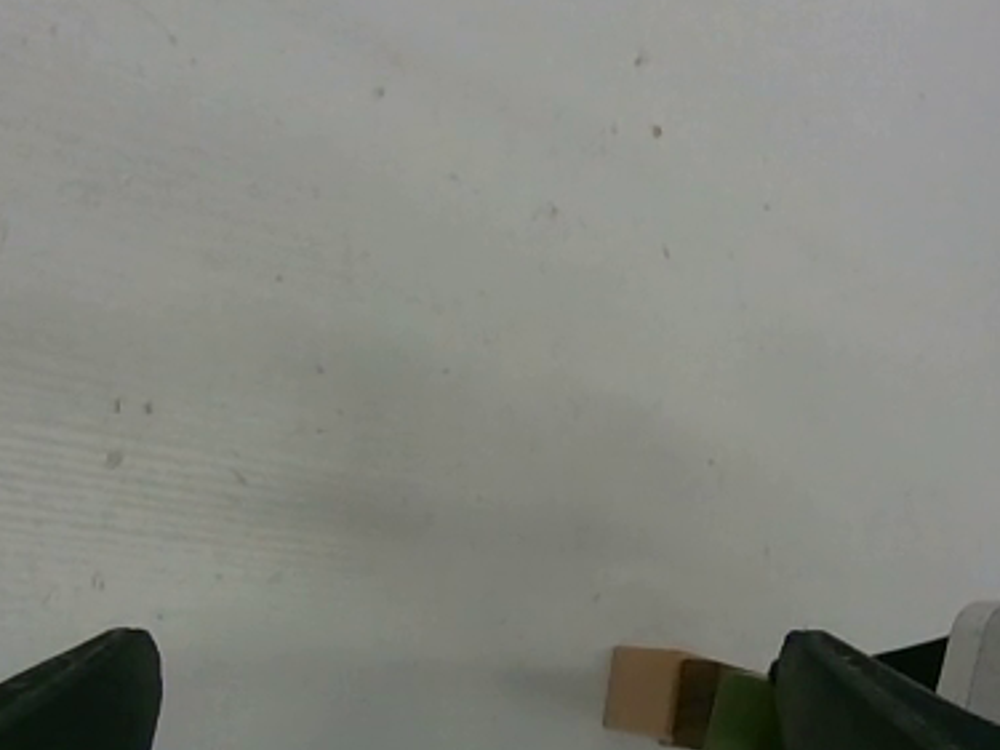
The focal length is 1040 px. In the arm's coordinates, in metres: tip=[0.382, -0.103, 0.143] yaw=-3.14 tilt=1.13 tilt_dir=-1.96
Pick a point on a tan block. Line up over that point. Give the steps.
Tan block: at (652, 692)
Where the gripper would land: (114, 694)
Offset right in the picture ~ 0.177 m
Offset up in the picture ~ 0.001 m
Picture right, in the arm's axes = (cos(yaw), sin(yaw)) = (cos(-3.14), sin(-3.14)) = (-1.000, -0.002)
Picture up, in the arm's axes = (-sin(yaw), cos(yaw)) = (0.002, -1.000)
Move = offset right * picture right + offset up * picture up = 0.177 * (-1.000, -0.002) + 0.001 * (0.002, -1.000) = (-0.177, -0.001) m
New position = tip + move = (0.382, -0.103) + (-0.177, -0.001) = (0.205, -0.104) m
Distance to move = sqrt((-0.177)**2 + (-0.001)**2) = 0.177 m
Lined up to begin with (within 0.02 m)? 0.177 >= 0.02, so no
